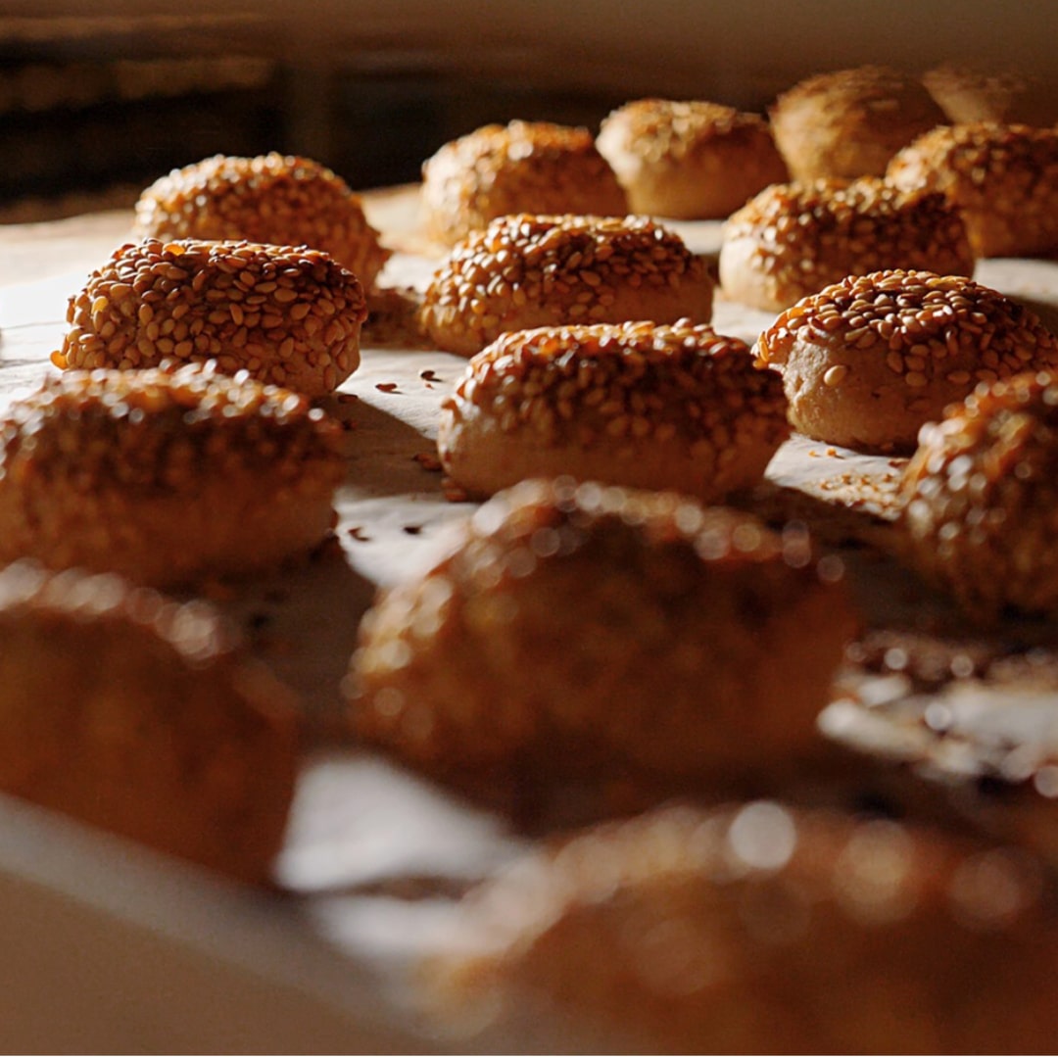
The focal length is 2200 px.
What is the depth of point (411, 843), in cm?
21.9
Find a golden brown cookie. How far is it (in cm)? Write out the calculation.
Position in the image: (603, 644)
Edge pixels: (354, 660), (853, 626)
Apparent size = √((853 − 354)² + (660 − 626)²) = 500 px
True size ≈ 5.3 cm
Distance = focal length × true size ÷ apparent size = 2200 × 5.3 ÷ 500 = 23.3 cm
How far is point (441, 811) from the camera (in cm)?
22.6
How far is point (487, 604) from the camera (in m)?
0.23
